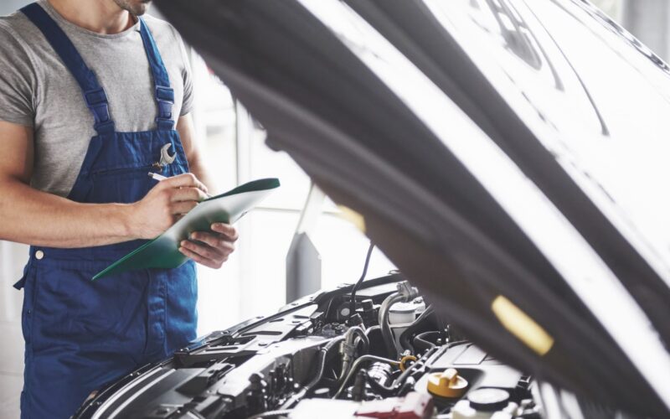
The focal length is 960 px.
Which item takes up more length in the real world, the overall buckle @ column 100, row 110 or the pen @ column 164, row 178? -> bigger is the pen
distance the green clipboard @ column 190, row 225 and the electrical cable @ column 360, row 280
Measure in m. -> Straight line: 0.49 meters.
